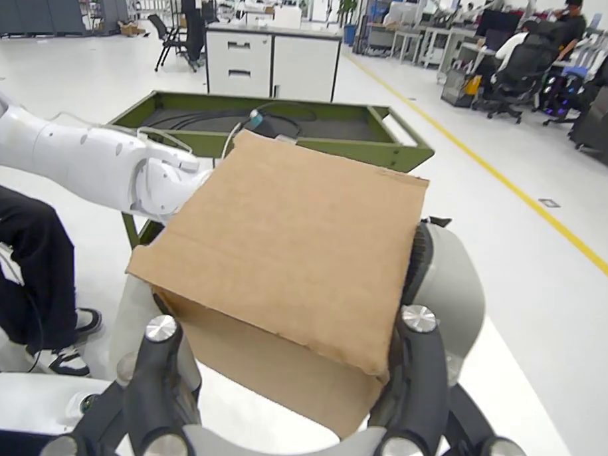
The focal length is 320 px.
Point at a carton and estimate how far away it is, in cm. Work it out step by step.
Location: (280, 268)
Edge pixels: (185, 204), (395, 315)
Apparent span = √((395 − 185)² + (315 − 204)²) = 238 px
True span ≈ 7.9 cm
Distance from the camera = focal length × true span / apparent span = 320 × 7.9 / 238 = 10.6 cm
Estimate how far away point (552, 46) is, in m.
3.21
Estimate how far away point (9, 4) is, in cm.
410.0
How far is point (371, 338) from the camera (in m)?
0.08
